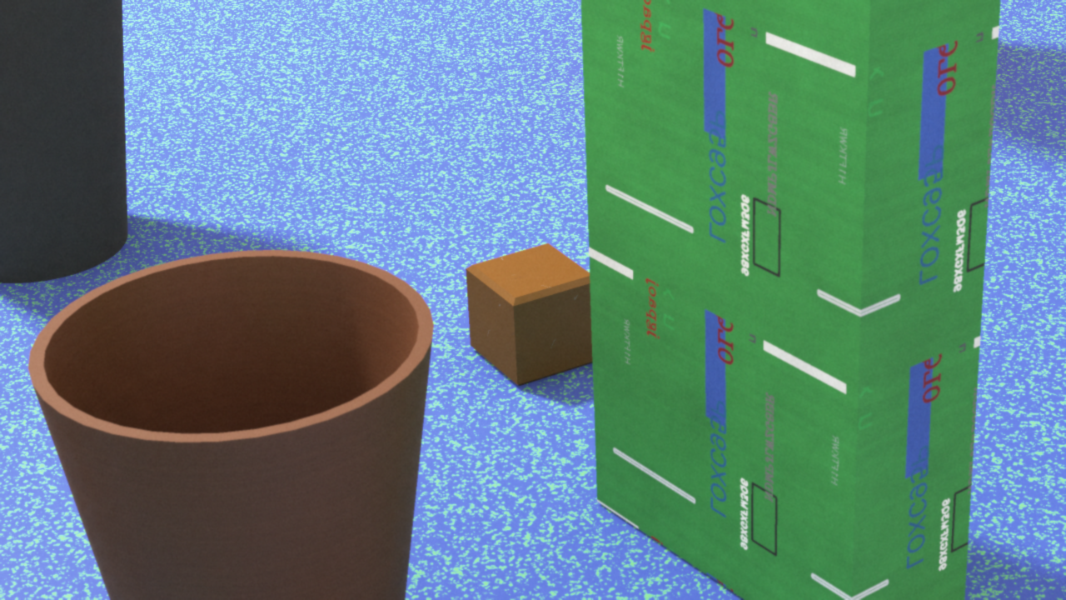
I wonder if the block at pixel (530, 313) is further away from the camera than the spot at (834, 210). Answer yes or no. yes
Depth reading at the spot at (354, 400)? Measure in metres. 0.409 metres
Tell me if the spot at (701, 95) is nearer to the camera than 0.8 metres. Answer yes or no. yes
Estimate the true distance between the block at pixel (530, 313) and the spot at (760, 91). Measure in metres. 0.153 metres
